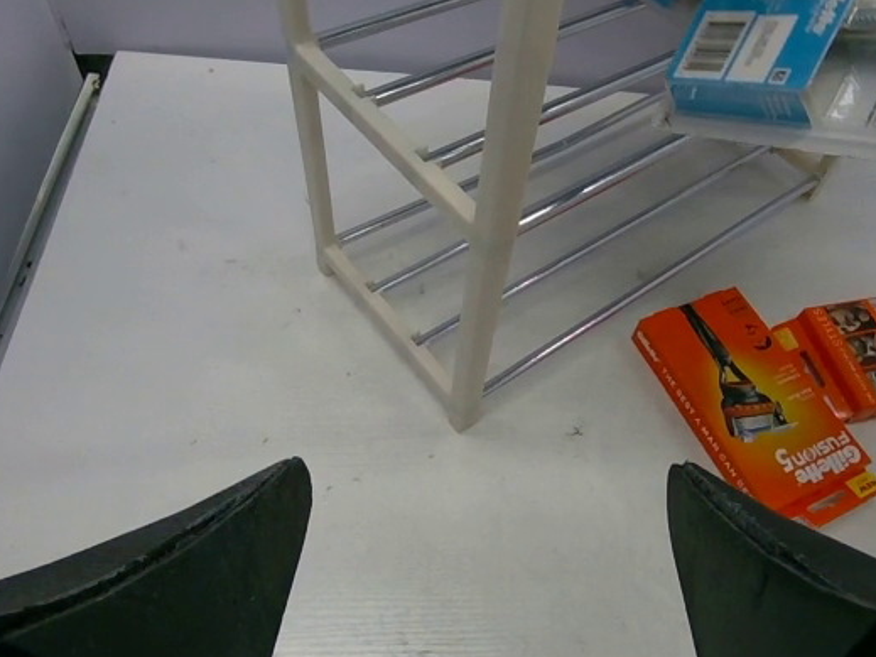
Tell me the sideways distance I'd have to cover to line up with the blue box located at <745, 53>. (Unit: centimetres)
right by 10.1 centimetres
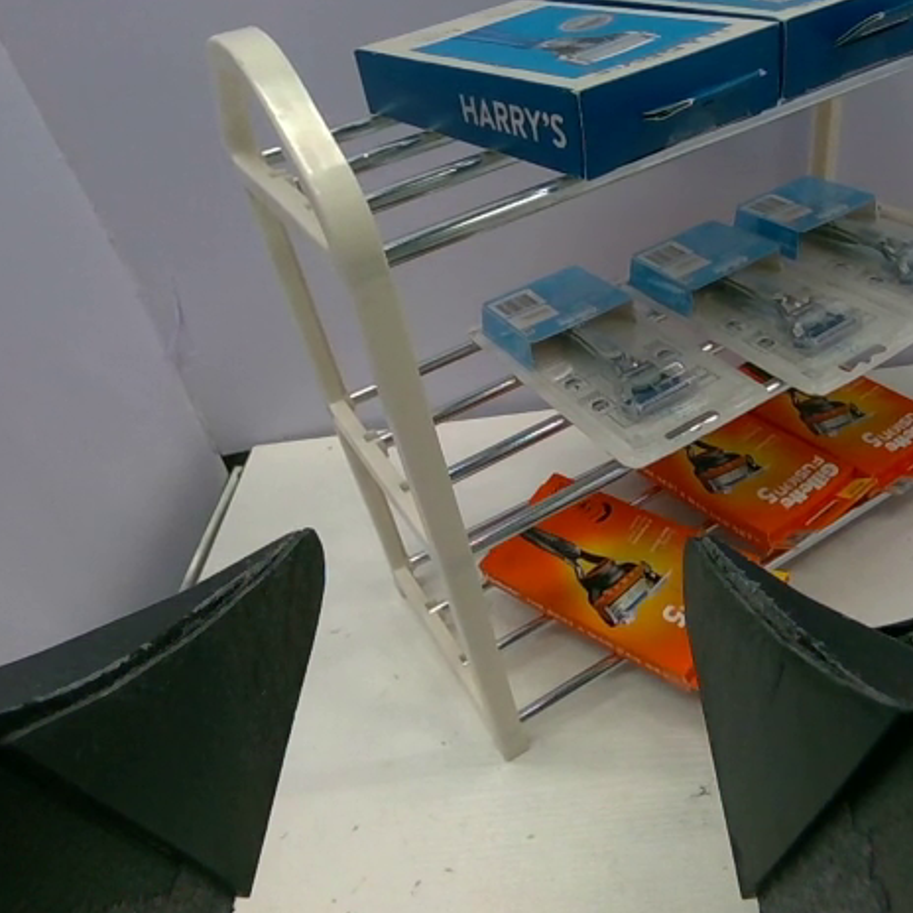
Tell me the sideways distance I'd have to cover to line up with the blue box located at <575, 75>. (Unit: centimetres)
right by 1.9 centimetres
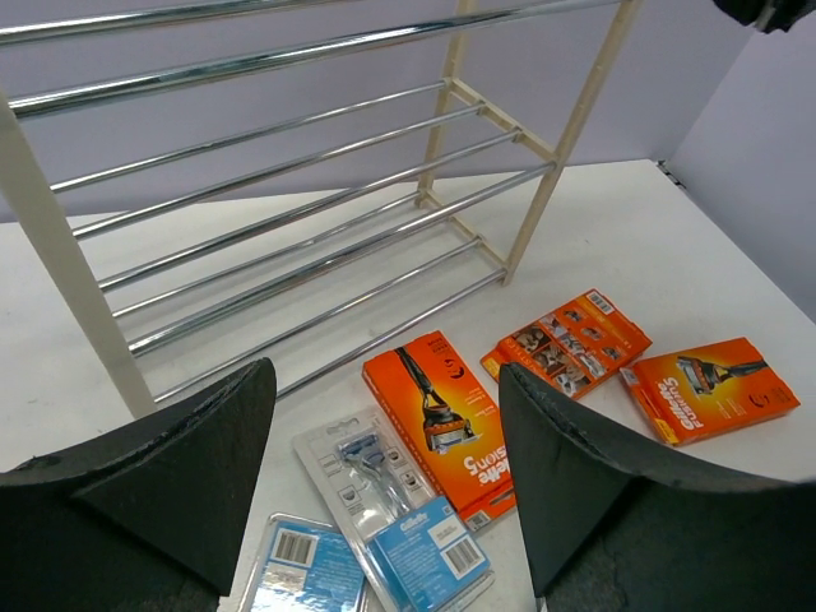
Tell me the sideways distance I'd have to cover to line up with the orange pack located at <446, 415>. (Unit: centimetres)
right by 4.4 centimetres
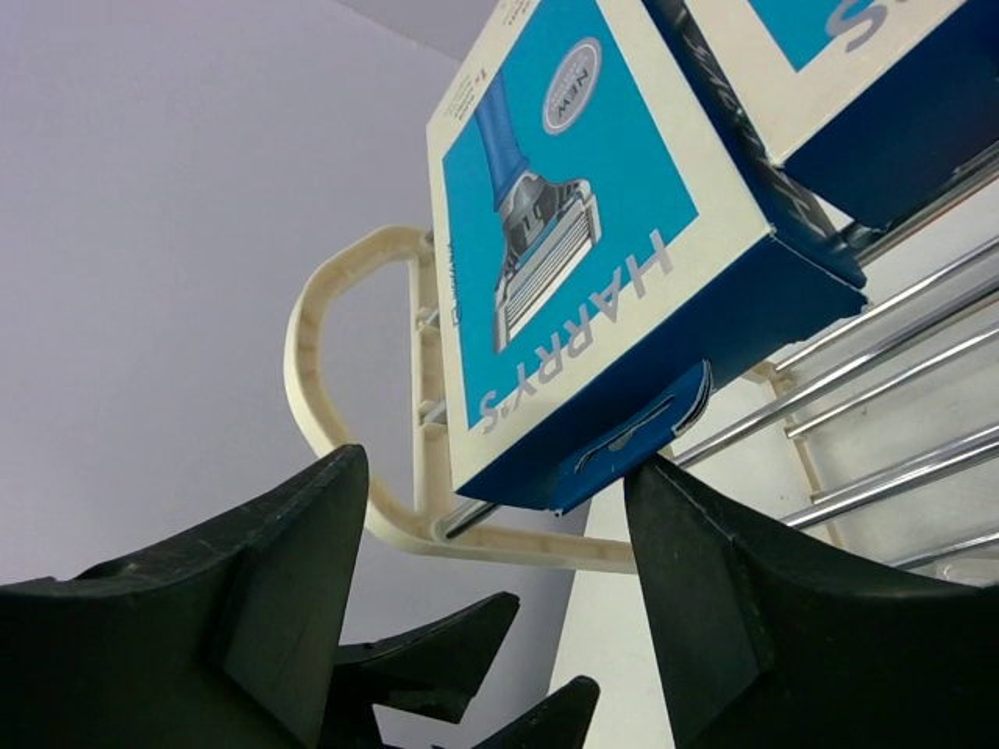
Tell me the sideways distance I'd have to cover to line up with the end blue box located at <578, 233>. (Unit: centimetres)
right by 2.4 centimetres
